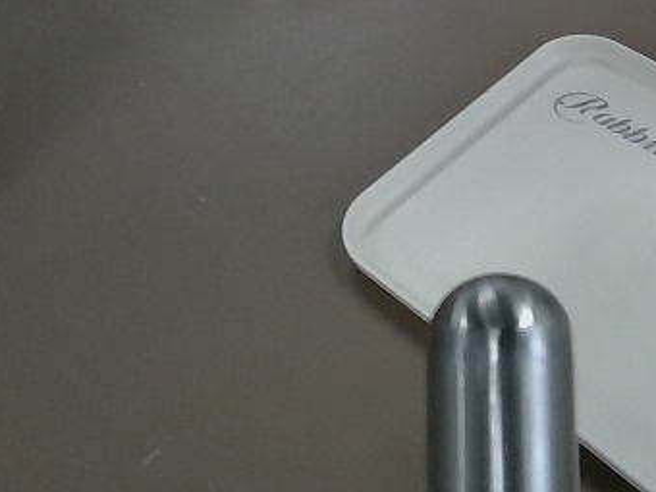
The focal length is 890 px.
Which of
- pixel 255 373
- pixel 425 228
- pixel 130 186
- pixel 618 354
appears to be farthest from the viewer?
pixel 130 186

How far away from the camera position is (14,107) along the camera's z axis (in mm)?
595

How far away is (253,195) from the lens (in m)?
0.52

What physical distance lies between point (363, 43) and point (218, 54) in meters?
0.10

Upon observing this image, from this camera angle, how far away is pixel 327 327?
456 mm

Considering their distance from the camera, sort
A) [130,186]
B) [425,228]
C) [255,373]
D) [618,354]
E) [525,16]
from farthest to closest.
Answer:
[525,16], [130,186], [425,228], [255,373], [618,354]

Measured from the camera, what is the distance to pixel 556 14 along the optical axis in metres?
0.57

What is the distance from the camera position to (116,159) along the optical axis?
552 mm

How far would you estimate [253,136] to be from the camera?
1.792 ft

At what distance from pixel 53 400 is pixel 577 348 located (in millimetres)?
256

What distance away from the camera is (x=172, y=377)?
45.3cm

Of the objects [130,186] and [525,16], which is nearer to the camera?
[130,186]

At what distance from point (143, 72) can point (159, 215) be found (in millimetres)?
128

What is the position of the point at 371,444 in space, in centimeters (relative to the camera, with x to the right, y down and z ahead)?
(2.0, 9.0, 41.4)

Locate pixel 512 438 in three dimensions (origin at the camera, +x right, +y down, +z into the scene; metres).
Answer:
(0.026, 0.027, 0.127)

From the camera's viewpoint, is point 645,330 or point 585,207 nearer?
point 645,330

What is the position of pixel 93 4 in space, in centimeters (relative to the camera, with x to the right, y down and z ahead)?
(-16.9, -17.5, 65.3)

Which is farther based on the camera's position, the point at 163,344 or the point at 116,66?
the point at 116,66

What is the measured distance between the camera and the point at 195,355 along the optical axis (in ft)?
1.50

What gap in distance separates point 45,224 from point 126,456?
0.16 m

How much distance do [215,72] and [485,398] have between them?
48.7 cm

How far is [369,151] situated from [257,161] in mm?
67

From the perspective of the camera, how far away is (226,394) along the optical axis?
442 millimetres
